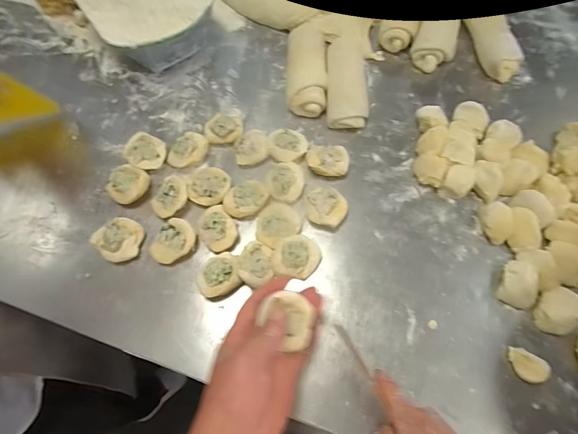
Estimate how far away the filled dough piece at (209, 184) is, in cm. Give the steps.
Endpoints: (187, 185), (231, 185)
True span: about 5.9 cm
Span in the image = 231 - 187 = 44 px
Focal length: about 360 px
Depth = focal length * true span / span in the image = 360 * 5.9 / 44 = 48.3 cm
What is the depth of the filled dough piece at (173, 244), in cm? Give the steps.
Endpoints: (155, 260), (190, 224)
True span: about 6.5 cm
Span in the image = sqrt((190 - 155)^2 + (260 - 224)^2) = 50 px
Depth = focal length * true span / span in the image = 360 * 6.5 / 50 = 46.8 cm
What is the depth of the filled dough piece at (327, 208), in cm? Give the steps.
Endpoints: (306, 208), (348, 208)
True span: about 5.5 cm
Span in the image = 348 - 306 = 42 px
Depth = focal length * true span / span in the image = 360 * 5.5 / 42 = 47.1 cm
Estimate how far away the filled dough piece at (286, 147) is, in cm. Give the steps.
Endpoints: (268, 145), (308, 145)
True span: about 5.8 cm
Span in the image = 308 - 268 = 40 px
Depth = focal length * true span / span in the image = 360 * 5.8 / 40 = 52.2 cm
